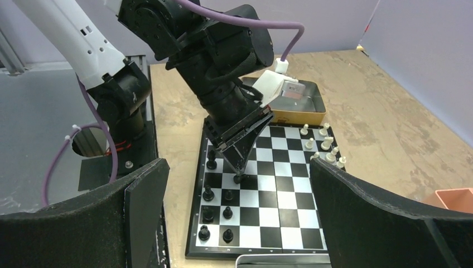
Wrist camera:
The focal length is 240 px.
Input: so is the board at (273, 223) left of the tool tip or what
Answer in JSON.
Output: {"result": false}
Input: The small black pawn at (227, 212) — how far ahead of the fingertips along the approach axis? (in m) A rough figure will do. Answer in JSON.
Output: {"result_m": 0.06}
Input: Would moving the gripper 0.02m in its pointing direction leave it still before the board? Answer in JSON.
Output: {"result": true}
Input: How far must I translate sideways so my jaws align with the small black pawn at (227, 212)? (in m) A rough figure will do. Answer in JSON. Use signs: + is right.
Output: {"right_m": -0.02}
